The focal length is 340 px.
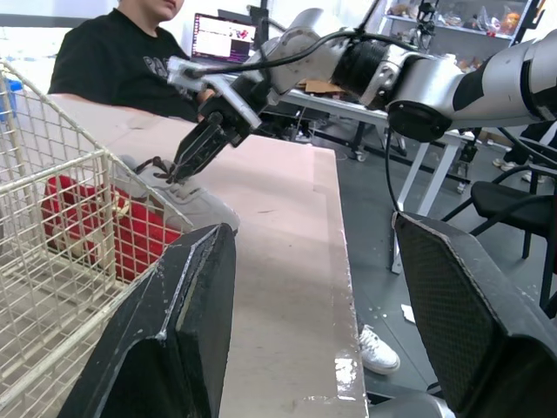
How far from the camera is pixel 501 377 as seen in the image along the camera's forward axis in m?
0.060

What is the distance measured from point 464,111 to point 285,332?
264mm

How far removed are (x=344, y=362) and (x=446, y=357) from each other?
22.1 cm

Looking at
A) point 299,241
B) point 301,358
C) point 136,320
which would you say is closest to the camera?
point 136,320

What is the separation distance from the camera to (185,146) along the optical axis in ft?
1.143

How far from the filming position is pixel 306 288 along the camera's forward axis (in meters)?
0.342

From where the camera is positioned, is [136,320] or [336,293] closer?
[136,320]

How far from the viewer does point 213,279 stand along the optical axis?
0.071 metres

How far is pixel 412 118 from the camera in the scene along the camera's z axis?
0.350 metres

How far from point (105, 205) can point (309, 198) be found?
0.304 meters

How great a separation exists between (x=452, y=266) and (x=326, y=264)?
1.036 feet

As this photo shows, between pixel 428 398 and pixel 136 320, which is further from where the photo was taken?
pixel 428 398

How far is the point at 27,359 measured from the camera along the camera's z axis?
0.733ft

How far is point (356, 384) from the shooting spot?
0.257 metres

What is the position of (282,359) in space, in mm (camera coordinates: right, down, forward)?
(2, 117, 265)

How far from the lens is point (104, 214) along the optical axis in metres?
0.270

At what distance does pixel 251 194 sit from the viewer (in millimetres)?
480

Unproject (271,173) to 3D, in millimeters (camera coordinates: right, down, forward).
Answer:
(-14, -54, 560)

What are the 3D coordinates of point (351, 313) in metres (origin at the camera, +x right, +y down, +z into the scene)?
(0.067, 0.099, 0.322)

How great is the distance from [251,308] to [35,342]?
15.9cm

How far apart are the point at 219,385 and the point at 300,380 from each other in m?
0.204

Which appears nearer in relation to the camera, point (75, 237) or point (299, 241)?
point (75, 237)

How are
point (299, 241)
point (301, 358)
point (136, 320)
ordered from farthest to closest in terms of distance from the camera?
1. point (299, 241)
2. point (301, 358)
3. point (136, 320)
